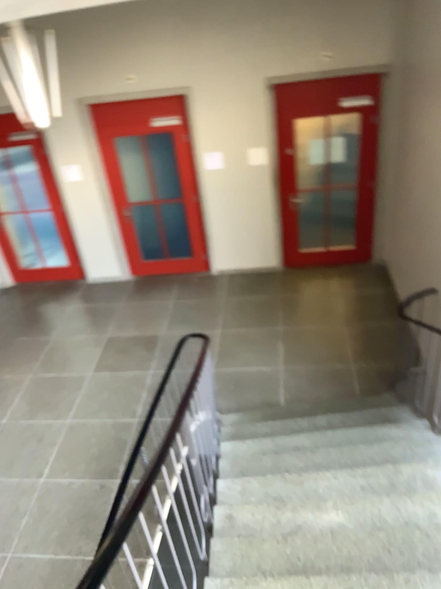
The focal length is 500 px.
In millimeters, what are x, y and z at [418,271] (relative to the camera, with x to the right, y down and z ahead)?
(1913, -207, 4816)

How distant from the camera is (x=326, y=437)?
380 centimetres

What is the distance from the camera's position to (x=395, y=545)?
2432 millimetres

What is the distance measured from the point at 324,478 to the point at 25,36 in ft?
12.0

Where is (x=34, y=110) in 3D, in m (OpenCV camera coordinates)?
(-1.42, -1.39, 3.77)

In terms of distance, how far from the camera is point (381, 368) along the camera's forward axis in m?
4.93

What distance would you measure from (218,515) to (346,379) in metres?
2.48

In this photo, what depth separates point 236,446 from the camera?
3752 mm

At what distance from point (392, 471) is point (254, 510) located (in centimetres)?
98

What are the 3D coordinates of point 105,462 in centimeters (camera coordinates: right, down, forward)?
(-102, 150, 438)

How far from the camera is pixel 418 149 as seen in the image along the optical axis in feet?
15.7

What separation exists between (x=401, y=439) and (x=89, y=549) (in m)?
2.48

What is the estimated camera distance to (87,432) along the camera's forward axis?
15.6 ft

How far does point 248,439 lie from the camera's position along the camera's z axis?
3881 millimetres

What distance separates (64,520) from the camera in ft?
13.0

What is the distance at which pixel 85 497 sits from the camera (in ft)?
13.5
